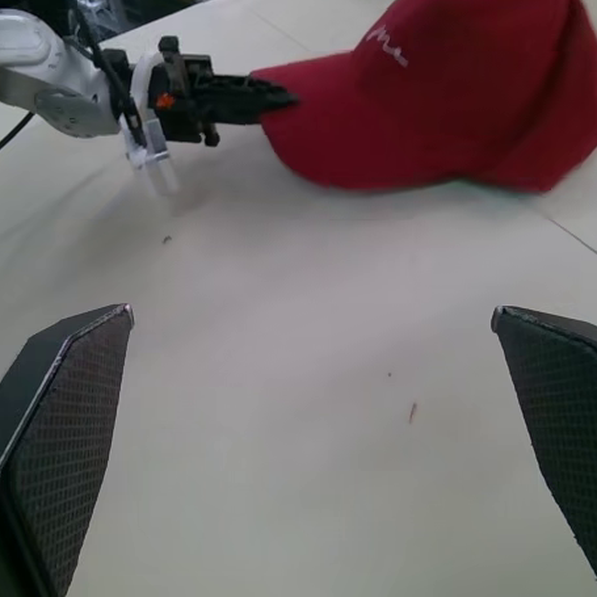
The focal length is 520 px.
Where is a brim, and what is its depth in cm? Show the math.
Position in the image: (340, 138)
Edges: (340, 54), (362, 188)
Span in pixels = sqrt((362 - 340)^2 + (188 - 54)^2) = 136 px
Physical span: about 10.7 cm
Depth = focal length * physical span / span in pixels = 520 * 10.7 / 136 = 40.9 cm
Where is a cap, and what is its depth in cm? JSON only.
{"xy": [476, 82], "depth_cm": 35.2}
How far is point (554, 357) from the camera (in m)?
0.08
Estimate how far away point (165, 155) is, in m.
0.38
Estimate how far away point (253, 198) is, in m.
0.41
